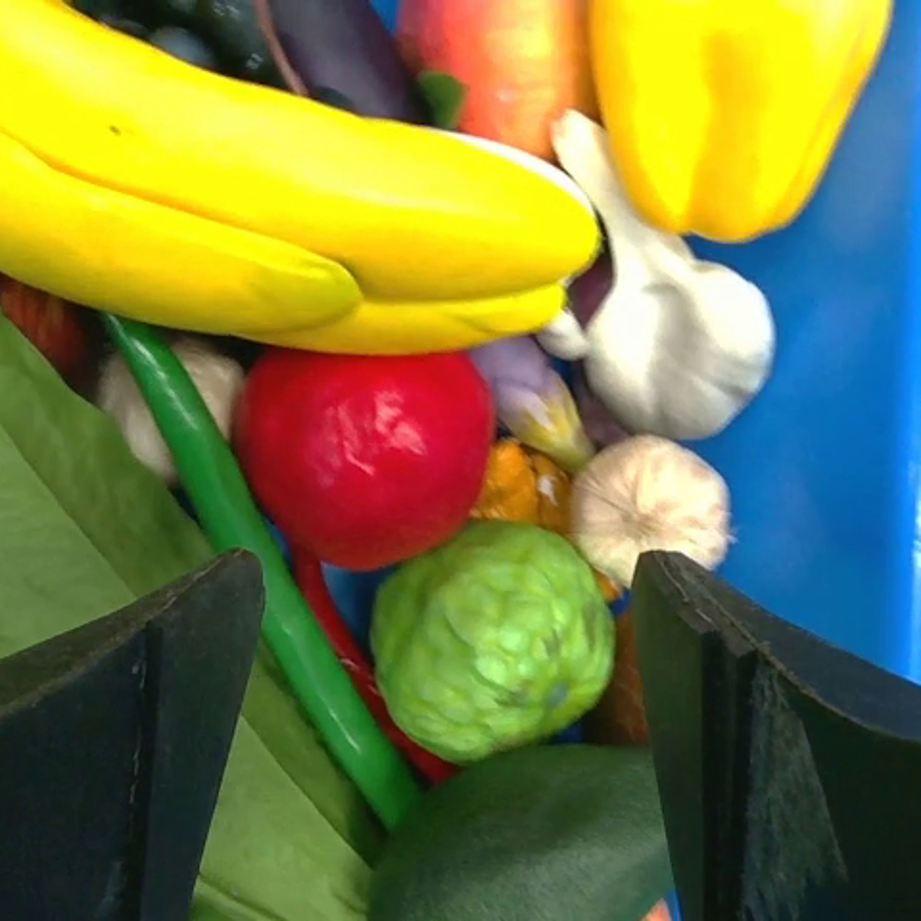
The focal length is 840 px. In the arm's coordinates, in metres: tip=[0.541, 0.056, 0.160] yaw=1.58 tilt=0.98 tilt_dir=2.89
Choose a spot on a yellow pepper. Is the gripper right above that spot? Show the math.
Yellow pepper: at (730, 75)
Where the gripper would land: (349, 548)
Gap right in the image ≈ 0.082 m
Gap up in the image ≈ 0.117 m
Image right, in the arm's axes = (cos(yaw), sin(yaw)) = (cos(1.58), sin(1.58)) = (-0.009, 1.000)
Image up, in the arm's axes = (-sin(yaw), cos(yaw)) = (-1.000, -0.009)
Move = gap right · image right + gap up · image up = 0.082 · (-0.009, 1.000) + 0.117 · (-1.000, -0.009) = (-0.118, 0.081) m
Target = tip + move = (0.541, 0.056) + (-0.118, 0.081) = (0.423, 0.137) m
Distance to move = √((-0.118)² + 0.081²) = 0.143 m
Lined up (within 0.02 m)? 0.143 ≥ 0.02, so no
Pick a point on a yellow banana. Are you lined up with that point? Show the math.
Yellow banana: at (114, 248)
Where the gripper would land: (349, 548)
Gap right in the image ≈ -0.055 m
Gap up in the image ≈ 0.057 m
Image right, in the arm's axes = (cos(yaw), sin(yaw)) = (cos(1.58), sin(1.58)) = (-0.009, 1.000)
Image up, in the arm's axes = (-sin(yaw), cos(yaw)) = (-1.000, -0.009)
Move = gap right · image right + gap up · image up = -0.055 · (-0.009, 1.000) + 0.057 · (-1.000, -0.009) = (-0.057, -0.056) m
Target = tip + move = (0.541, 0.056) + (-0.057, -0.056) = (0.484, 0.000) m
Distance to move = √((-0.057)² + (-0.056)²) = 0.080 m
Lined up (within 0.02 m)? 0.080 ≥ 0.02, so no
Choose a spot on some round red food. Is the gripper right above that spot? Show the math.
Round red food: at (361, 426)
Where the gripper would land: (349, 548)
Gap right in the image ≈ 0.000 m
Gap up in the image ≈ 0.031 m
Image right, in the arm's axes = (cos(yaw), sin(yaw)) = (cos(1.58), sin(1.58)) = (-0.009, 1.000)
Image up, in the arm's axes = (-sin(yaw), cos(yaw)) = (-1.000, -0.009)
Move = gap right · image right + gap up · image up = 0.000 · (-0.009, 1.000) + 0.031 · (-1.000, -0.009) = (-0.031, 0.000) m
Target = tip + move = (0.541, 0.056) + (-0.031, 0.000) = (0.510, 0.056) m
Distance to move = √((-0.031)² + 0.000²) = 0.031 m
Lined up (within 0.02 m)? 0.031 ≥ 0.02, so no
